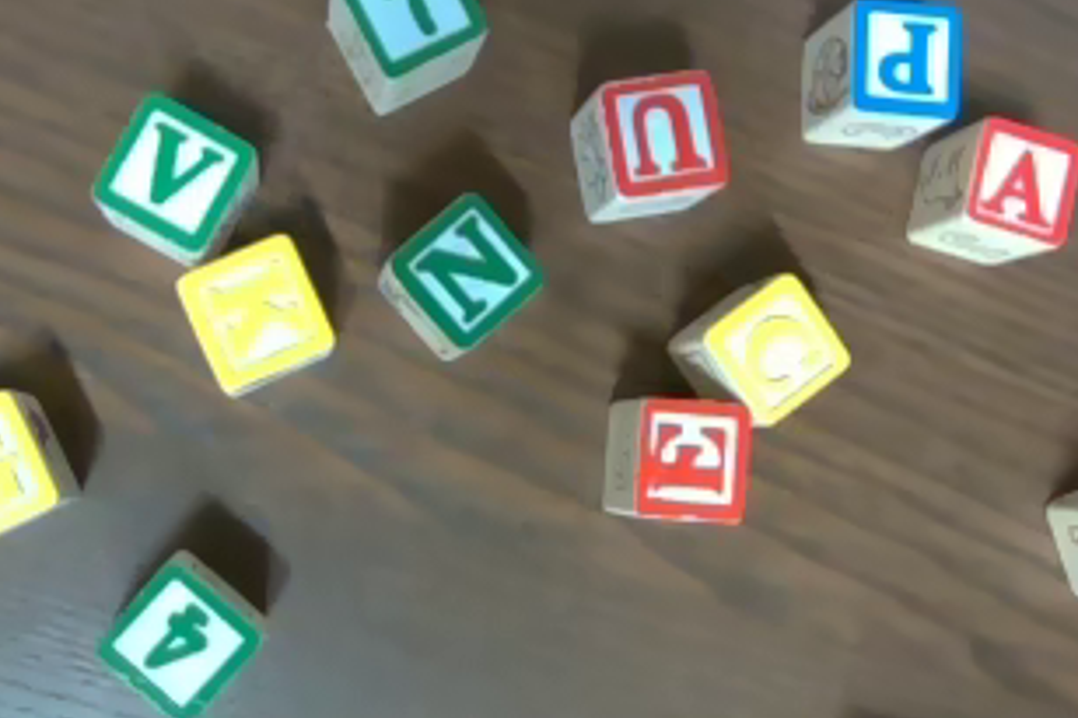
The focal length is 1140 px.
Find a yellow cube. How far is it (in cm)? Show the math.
Pixel: (250, 295)
Edges: (230, 257), (283, 376)
Size in pixels = sqrt((283 - 230)**2 + (376 - 257)**2) = 130 px
Actual size ~ 3.1 cm
Depth = focal length * actual size / size in pixels = 1140 * 3.1 / 130 = 27.2 cm
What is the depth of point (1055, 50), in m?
0.33
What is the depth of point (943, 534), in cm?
32.8
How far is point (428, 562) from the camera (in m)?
0.31
